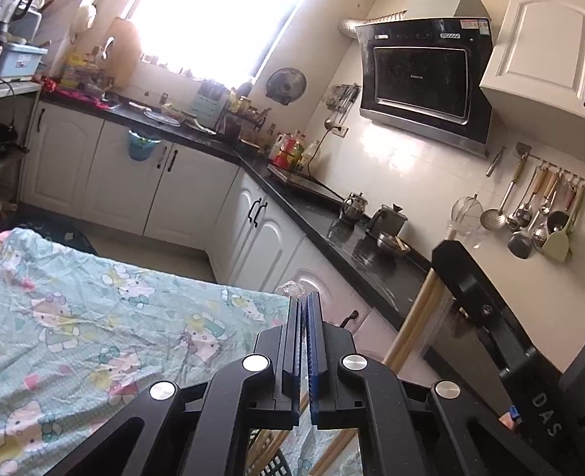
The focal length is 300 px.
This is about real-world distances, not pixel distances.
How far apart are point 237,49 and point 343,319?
2031 mm

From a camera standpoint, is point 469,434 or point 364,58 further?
point 364,58

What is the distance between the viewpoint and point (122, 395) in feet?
1.06

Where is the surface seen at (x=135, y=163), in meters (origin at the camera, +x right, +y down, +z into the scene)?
(-0.842, -0.398, 1.395)

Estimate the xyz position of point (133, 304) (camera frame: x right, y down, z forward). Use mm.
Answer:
(-308, 128, 507)

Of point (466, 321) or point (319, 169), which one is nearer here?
point (466, 321)

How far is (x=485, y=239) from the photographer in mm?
997

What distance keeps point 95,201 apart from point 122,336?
4.313 feet

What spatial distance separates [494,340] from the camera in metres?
0.10

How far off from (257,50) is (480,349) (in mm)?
2296

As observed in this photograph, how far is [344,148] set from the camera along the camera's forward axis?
6.107 feet

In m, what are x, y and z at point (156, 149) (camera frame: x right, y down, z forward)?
(-0.728, -0.468, 1.415)

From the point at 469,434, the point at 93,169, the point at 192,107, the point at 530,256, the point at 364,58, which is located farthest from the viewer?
the point at 192,107

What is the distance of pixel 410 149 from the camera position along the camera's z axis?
141.3 centimetres

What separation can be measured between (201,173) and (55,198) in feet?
2.93

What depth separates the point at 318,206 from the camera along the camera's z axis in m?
1.35

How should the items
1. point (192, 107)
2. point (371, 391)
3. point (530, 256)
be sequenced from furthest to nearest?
point (192, 107)
point (530, 256)
point (371, 391)

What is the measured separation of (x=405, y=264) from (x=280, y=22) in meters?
2.02

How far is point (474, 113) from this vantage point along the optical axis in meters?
0.98

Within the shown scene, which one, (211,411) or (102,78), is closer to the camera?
(211,411)

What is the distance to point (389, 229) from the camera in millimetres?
1282

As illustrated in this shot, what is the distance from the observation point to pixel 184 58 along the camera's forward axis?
1733 mm

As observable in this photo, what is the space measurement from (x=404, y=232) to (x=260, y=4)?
1978mm
